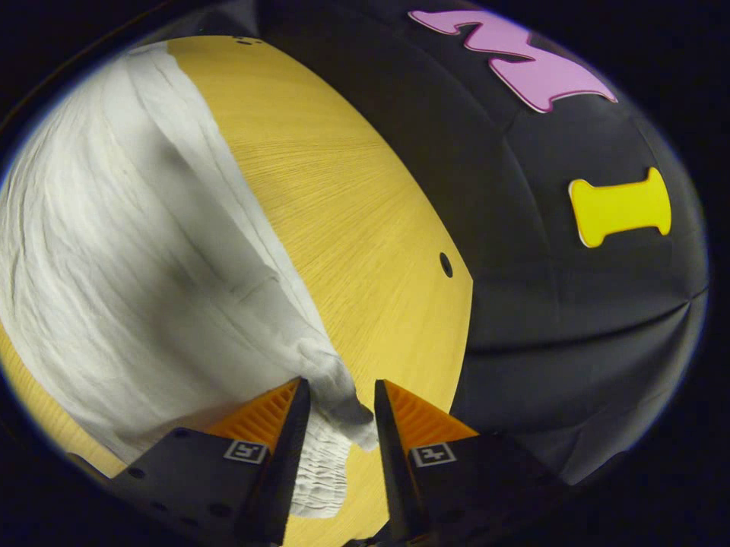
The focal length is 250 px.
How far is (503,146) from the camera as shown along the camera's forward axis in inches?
15.20

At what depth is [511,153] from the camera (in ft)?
1.268

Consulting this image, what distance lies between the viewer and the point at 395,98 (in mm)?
413

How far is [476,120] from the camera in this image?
0.373m
